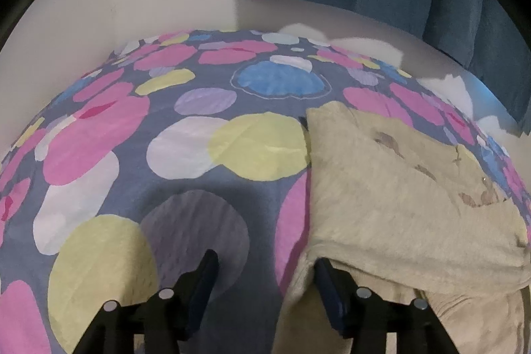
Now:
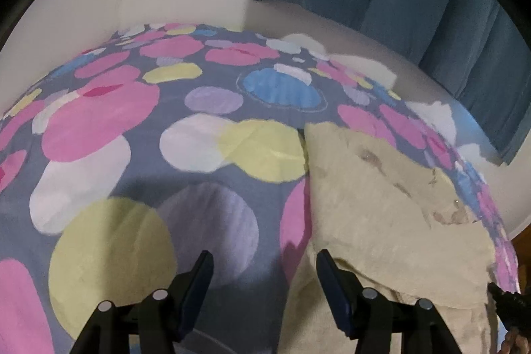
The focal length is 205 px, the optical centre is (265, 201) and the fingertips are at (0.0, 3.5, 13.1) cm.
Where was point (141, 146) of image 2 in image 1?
[129, 159]
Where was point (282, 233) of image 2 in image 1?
[277, 237]
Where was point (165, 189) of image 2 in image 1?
[149, 201]
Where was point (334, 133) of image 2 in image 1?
[339, 117]
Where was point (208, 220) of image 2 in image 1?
[192, 232]
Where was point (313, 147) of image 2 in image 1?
[316, 136]
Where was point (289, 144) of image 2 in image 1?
[288, 136]
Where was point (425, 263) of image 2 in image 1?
[455, 253]
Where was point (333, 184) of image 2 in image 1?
[340, 173]
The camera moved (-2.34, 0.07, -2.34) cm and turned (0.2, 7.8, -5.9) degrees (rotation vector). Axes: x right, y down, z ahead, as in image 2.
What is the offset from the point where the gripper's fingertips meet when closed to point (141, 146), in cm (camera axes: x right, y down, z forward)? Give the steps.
In image 1: (129, 159)
Lens distortion: too large to triangulate
Depth by eye ≈ 15.7 cm
Right of the camera ≈ -11.3 cm
Down from the camera ≈ -5.0 cm
From the fingertips = (right, down, depth) − fingertips = (-11.3, -5.0, 15.7) − (0.0, 3.5, 13.1) = (-11.3, -8.5, 2.6) cm
Between the fingers? no
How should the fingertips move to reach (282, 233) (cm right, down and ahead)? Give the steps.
In image 1: (277, 237)
Lens distortion: small
Without the rotation = (277, 237) rotated by (-0.2, -7.8, 5.9) degrees = (245, 237)
Shift in x = 245 − 282 = -37 px
Pixels from centre = 245 − 265 = -20 px
Depth = (focal length × move right − pixels from centre × move ahead) / shift = (205 × (-2.34) − (-20) × (-2.34)) / (-37) = (-479.7 − 46.8) / (-37) = -526.5 / (-37) = 14.2 cm
Right of the camera = (x − centre x) × depth / focal length = (282 − 265) × 14.2 / 205 = 1.2 cm
Down from the camera = (y − centre y) × depth / focal length = (233 − 201) × 14.2 / 205 = 2.2 cm
From the fingertips = (right, down, depth) − fingertips = (1.2, 2.2, 14.2) − (0.0, 3.5, 13.1) = (1.2, -1.3, 1.1) cm
Between the fingers? maybe
